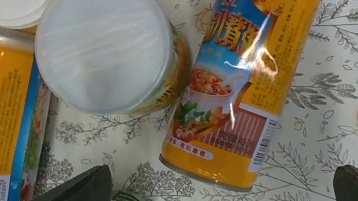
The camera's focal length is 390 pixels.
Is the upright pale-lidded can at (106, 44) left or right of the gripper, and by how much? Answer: left: 6.3 centimetres
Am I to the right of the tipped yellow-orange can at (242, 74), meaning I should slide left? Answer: no
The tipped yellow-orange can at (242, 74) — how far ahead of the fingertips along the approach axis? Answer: 8.7 centimetres
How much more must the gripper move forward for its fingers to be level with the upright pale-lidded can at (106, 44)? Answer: 8.6 centimetres
